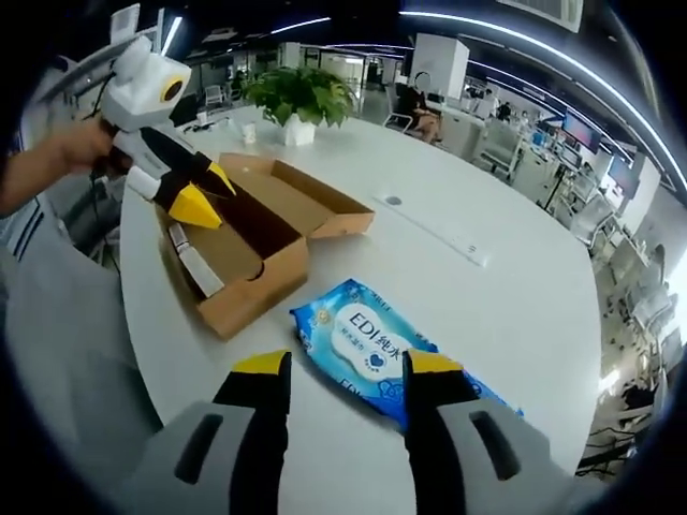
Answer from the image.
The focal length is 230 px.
Q1. Tell me the distance from the viewpoint to pixel (395, 116). (in cm)
A1. I'd say 240 cm.

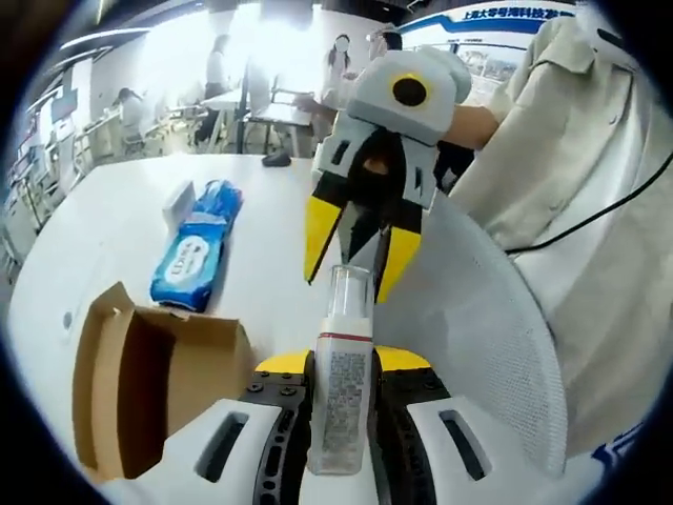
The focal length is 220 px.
Q2. Tell me the distance from the viewpoint to pixel (420, 321). (in cm)
A2. I'd say 31 cm.

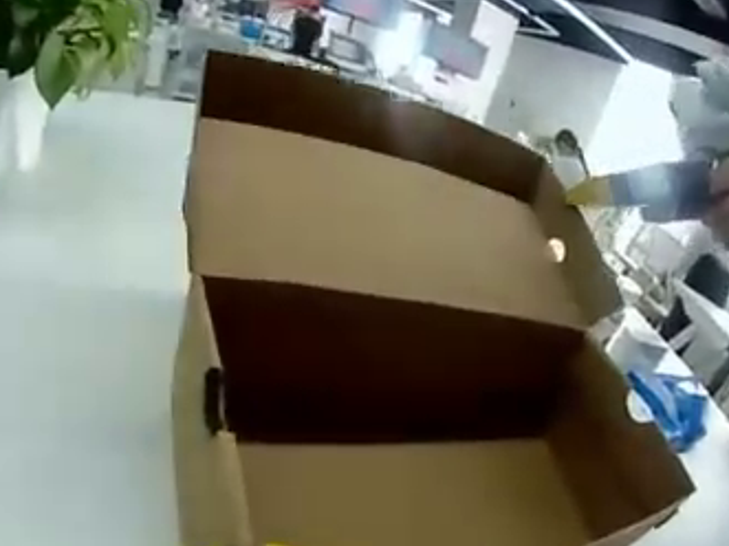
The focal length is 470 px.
Q3. Tell me the distance from the viewpoint to pixel (254, 62). (in cm)
A3. I'd say 28 cm.

